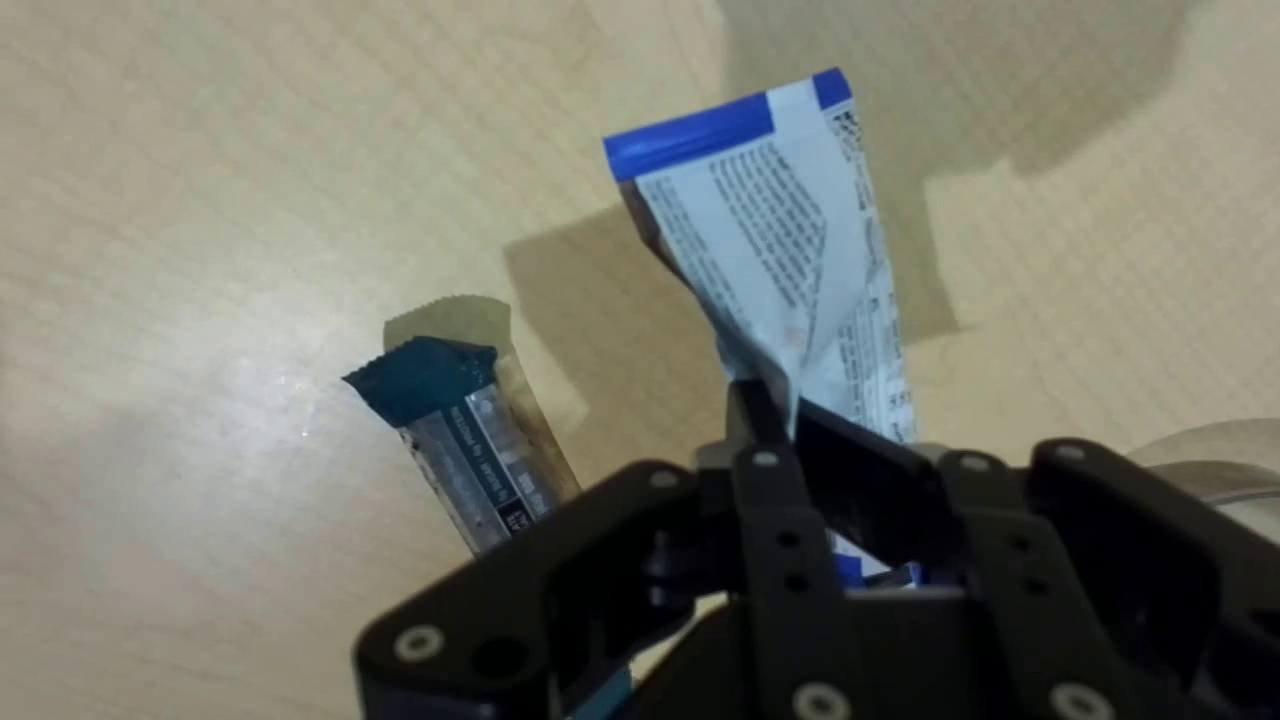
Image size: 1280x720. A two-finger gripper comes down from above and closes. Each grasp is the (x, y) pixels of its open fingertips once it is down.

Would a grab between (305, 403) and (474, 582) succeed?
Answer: No

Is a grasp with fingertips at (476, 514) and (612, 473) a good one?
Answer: No

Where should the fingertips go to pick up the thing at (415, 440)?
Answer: [[389, 456], [545, 389]]

